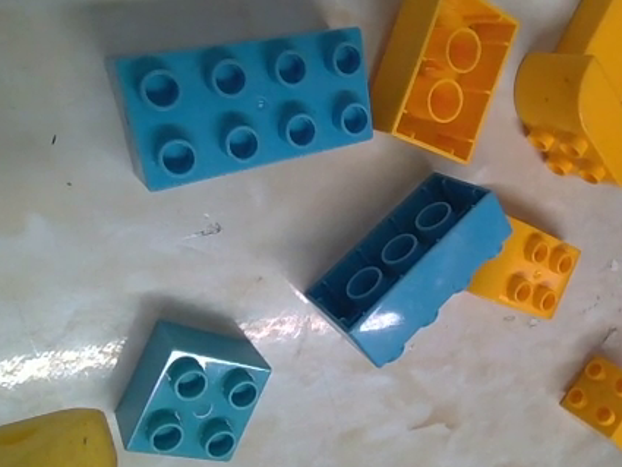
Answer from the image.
The way the larger blue lego at <387, 287> must go, vertically in the frame, to land at the small blue brick at <195, 385> is down.
To reach the small blue brick at <195, 385>, the larger blue lego at <387, 287> would have to move horizontally in the image, toward the left.
